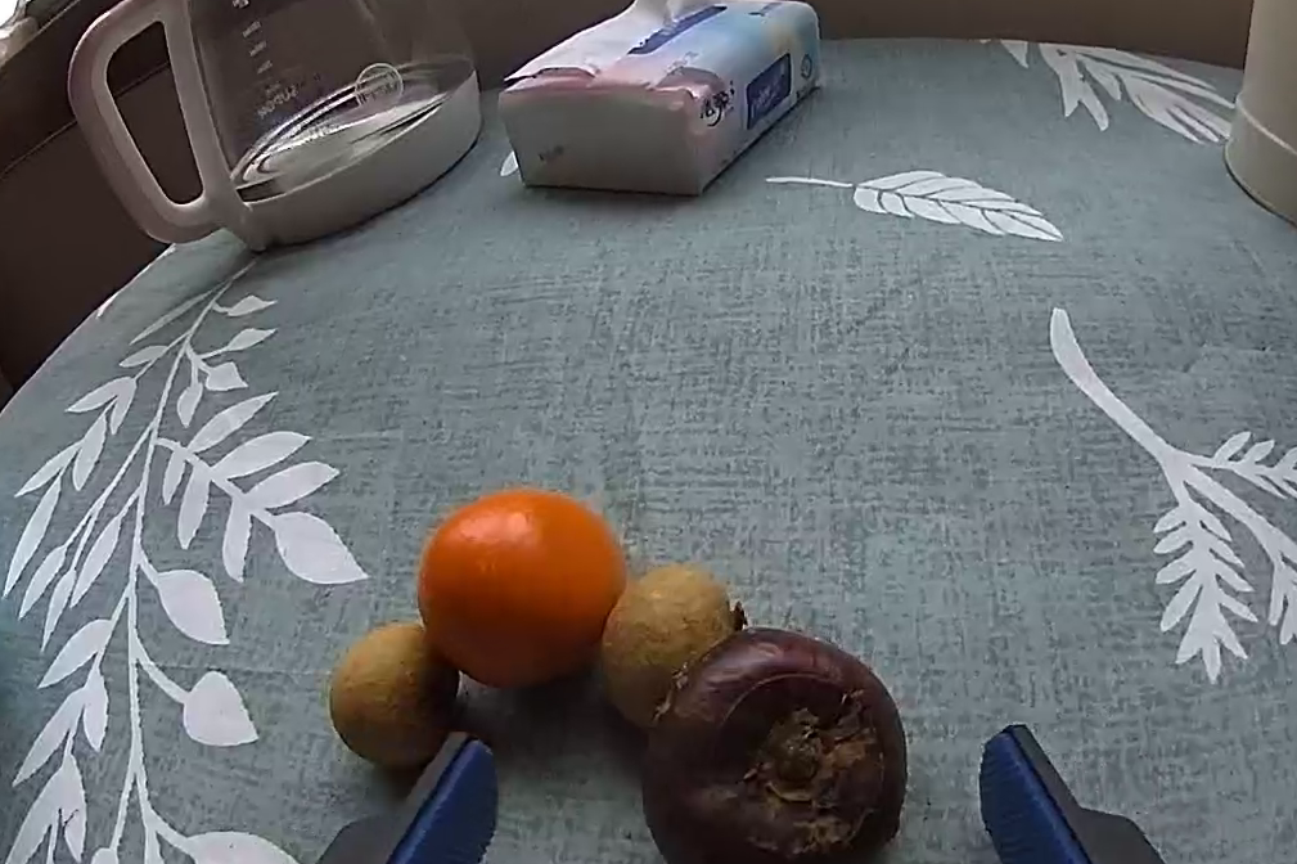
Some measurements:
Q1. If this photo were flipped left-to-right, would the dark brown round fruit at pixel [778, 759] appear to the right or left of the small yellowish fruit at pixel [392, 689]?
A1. Left.

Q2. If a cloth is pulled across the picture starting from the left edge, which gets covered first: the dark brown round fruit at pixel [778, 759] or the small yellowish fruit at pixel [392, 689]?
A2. The small yellowish fruit.

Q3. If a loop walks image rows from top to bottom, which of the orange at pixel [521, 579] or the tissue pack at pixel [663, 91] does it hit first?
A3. The tissue pack.

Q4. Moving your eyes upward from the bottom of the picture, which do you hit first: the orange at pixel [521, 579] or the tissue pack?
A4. The orange.

